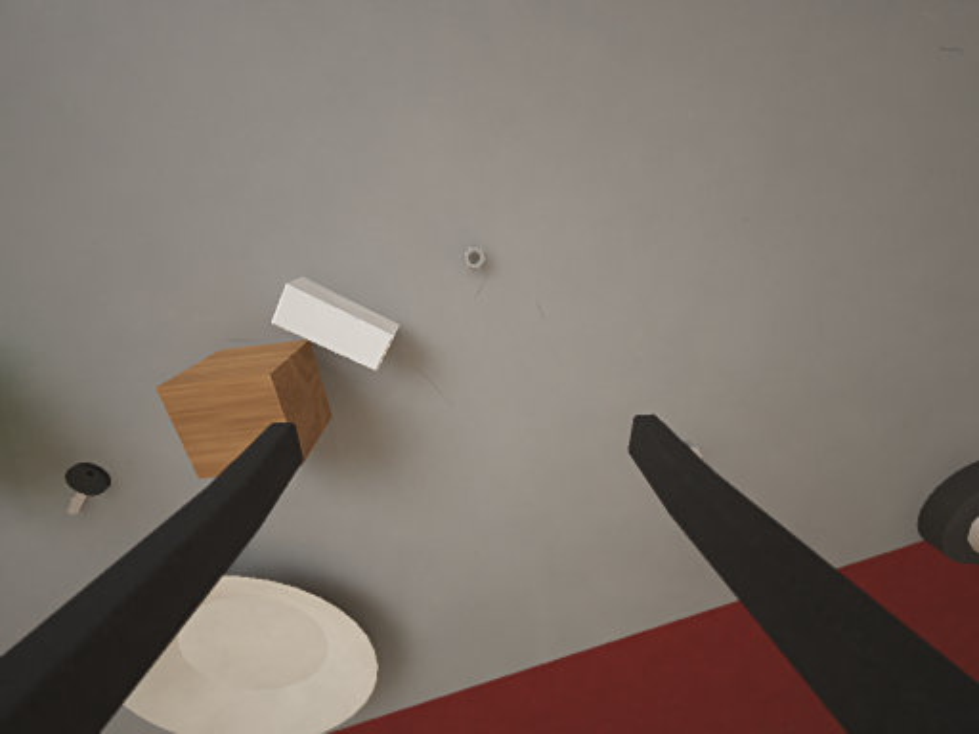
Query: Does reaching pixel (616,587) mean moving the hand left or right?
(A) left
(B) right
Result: (B)
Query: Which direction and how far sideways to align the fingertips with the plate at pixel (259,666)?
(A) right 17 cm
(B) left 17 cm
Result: (B)
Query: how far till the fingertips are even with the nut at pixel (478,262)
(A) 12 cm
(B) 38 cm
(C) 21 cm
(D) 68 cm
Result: (A)
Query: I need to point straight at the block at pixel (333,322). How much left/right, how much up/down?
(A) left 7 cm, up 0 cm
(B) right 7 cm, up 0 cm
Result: (A)
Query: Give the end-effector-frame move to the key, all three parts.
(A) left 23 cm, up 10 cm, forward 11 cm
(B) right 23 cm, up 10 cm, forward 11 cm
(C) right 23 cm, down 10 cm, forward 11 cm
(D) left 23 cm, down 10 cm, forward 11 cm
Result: (D)
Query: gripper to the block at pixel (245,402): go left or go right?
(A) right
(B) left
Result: (B)
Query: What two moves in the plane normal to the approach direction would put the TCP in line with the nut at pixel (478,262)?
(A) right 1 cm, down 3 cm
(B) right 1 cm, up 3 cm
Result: (B)
